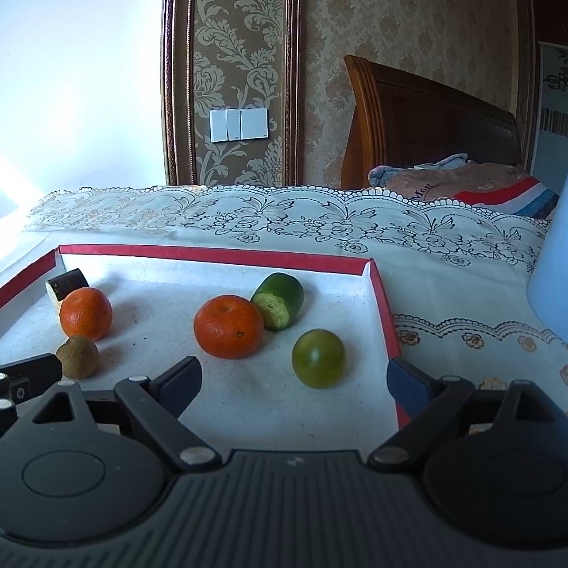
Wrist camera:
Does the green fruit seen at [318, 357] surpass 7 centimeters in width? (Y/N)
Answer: N
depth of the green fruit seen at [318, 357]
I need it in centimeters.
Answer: 17.6
